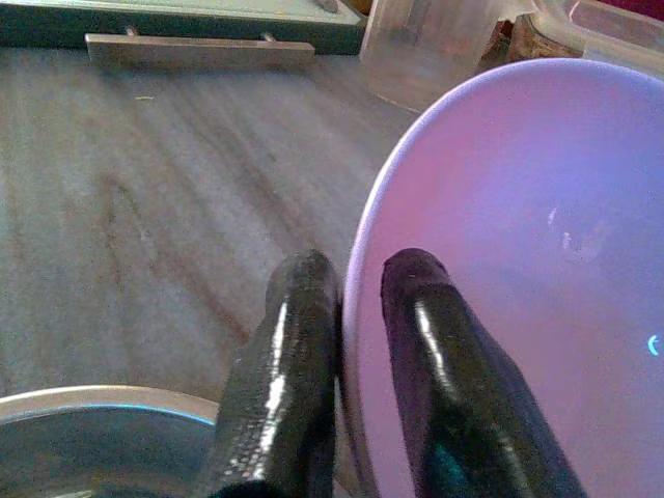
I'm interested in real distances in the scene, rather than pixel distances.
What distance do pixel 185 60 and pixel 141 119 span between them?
0.062 meters

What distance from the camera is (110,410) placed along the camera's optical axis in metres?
0.096

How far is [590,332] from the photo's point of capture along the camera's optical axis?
142 mm

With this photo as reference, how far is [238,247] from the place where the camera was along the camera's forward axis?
17.2 cm

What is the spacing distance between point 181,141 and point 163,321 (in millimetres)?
105

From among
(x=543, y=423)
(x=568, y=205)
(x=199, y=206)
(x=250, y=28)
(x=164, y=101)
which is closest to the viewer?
(x=543, y=423)

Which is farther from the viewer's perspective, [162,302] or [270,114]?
[270,114]

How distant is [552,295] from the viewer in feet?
0.466

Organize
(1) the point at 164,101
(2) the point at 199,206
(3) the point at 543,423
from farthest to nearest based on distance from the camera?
(1) the point at 164,101 → (2) the point at 199,206 → (3) the point at 543,423

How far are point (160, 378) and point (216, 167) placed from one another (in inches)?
4.25

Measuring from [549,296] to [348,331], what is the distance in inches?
3.76

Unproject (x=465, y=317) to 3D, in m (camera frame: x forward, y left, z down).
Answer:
(0.069, -0.022, 0.012)

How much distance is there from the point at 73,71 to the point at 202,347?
7.46 inches

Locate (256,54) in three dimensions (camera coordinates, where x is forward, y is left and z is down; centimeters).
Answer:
(27.1, 4.9, -12.2)

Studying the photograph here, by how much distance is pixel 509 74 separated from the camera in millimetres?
105

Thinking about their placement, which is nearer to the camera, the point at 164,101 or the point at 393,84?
the point at 164,101

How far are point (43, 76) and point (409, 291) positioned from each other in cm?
24.3

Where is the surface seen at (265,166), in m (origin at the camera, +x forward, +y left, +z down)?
(0.212, 0.034, -0.039)

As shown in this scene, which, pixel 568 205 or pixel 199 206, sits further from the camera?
pixel 199 206

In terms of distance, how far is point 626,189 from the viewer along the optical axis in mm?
136

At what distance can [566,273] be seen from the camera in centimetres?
14.3

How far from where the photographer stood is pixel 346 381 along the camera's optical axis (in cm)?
7.5

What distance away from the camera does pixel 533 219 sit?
0.139 m
